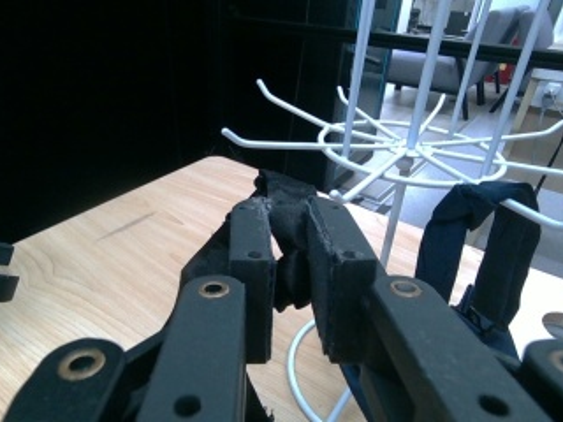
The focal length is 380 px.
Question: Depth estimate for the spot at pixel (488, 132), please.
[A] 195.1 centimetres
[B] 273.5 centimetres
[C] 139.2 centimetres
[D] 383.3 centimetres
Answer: B

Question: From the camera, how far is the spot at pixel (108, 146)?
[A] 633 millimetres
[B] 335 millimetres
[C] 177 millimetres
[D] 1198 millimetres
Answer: D

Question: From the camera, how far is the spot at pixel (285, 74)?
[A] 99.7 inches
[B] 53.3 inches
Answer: B

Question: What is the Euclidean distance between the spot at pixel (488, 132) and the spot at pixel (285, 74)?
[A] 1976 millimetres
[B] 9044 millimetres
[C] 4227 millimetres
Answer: A

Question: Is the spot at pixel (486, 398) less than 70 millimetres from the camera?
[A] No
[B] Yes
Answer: B

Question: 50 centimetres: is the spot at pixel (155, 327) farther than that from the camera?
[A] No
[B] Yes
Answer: A

